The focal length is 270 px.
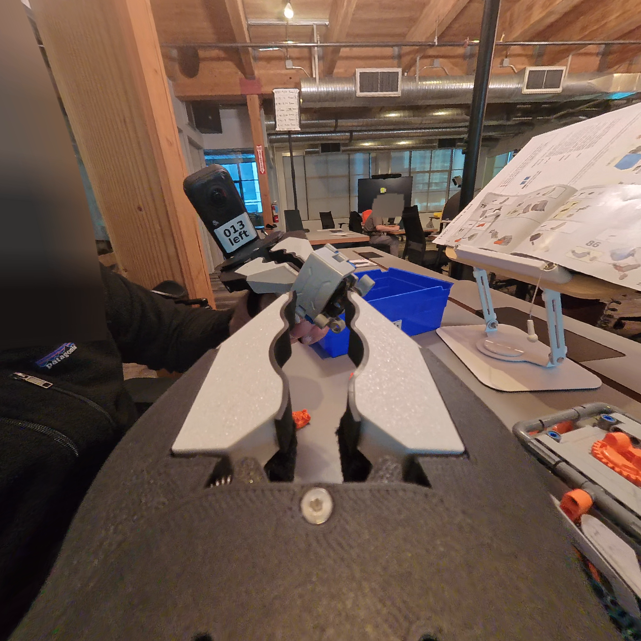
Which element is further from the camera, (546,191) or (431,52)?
(431,52)

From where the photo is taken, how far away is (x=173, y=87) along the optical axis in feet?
13.890

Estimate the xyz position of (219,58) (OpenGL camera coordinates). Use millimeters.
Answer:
(-1546, 4009, -4116)

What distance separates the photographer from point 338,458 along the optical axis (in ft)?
0.981

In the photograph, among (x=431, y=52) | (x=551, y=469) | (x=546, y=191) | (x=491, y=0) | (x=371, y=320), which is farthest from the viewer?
(x=431, y=52)

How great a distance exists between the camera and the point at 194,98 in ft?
14.412

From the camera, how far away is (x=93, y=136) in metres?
0.606

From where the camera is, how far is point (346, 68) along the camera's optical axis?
437.5cm

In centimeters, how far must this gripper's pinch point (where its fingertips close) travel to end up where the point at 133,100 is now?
75.9

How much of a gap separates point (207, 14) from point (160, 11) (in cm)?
53.2

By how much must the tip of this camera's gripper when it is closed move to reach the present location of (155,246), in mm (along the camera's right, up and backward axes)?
(-430, 177, -547)

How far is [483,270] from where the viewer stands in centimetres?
49.5

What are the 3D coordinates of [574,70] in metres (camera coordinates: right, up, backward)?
(4.307, 4.234, -4.556)

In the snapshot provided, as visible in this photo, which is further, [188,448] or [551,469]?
[551,469]

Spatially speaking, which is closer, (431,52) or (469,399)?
(469,399)

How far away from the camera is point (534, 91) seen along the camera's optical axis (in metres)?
4.240

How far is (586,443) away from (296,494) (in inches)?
8.57

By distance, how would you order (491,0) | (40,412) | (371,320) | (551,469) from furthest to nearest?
1. (491,0)
2. (40,412)
3. (551,469)
4. (371,320)

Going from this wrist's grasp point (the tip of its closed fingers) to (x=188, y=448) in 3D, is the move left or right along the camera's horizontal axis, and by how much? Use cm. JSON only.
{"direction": "left", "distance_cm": 3.1}

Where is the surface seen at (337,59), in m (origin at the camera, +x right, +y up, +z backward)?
(0.240, 3.796, -3.908)

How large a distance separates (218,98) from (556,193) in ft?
18.929

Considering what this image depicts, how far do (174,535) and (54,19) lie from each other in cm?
94.5

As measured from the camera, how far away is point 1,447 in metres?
0.212

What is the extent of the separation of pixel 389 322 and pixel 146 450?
3.40 inches

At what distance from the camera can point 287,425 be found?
78mm

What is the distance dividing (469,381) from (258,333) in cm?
41.3

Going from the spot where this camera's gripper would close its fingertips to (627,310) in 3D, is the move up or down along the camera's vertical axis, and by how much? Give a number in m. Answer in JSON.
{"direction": "up", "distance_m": 0.065}
